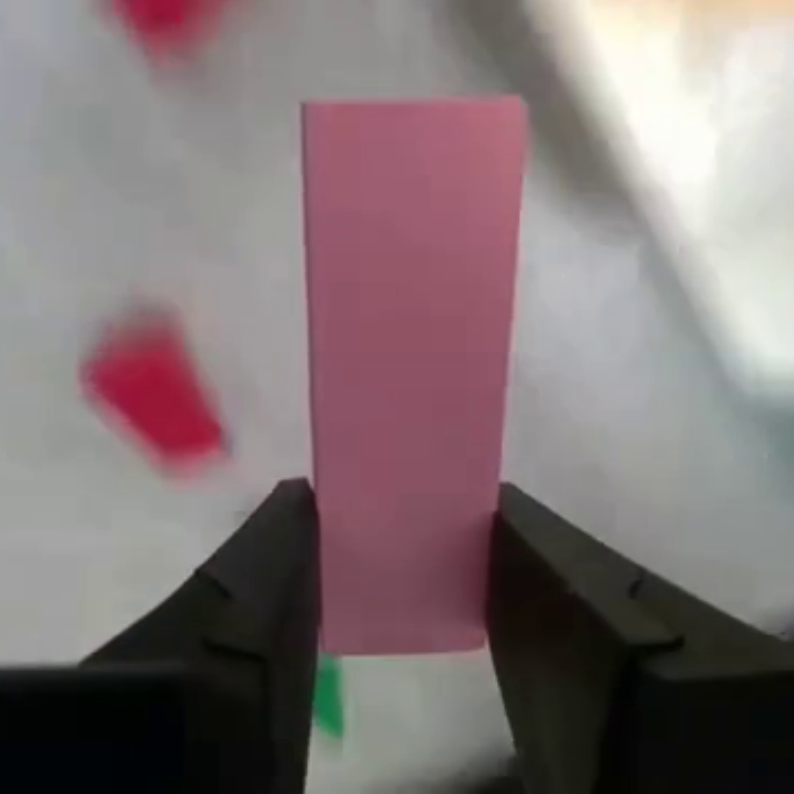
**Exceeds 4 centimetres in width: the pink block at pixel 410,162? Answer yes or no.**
No.

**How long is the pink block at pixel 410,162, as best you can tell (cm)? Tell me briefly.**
Estimated 6.9 centimetres.

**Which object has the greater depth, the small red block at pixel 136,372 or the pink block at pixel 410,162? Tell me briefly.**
The small red block, it's more distant.

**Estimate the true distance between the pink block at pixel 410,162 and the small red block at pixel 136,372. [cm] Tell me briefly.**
Roughly 18.4 centimetres.

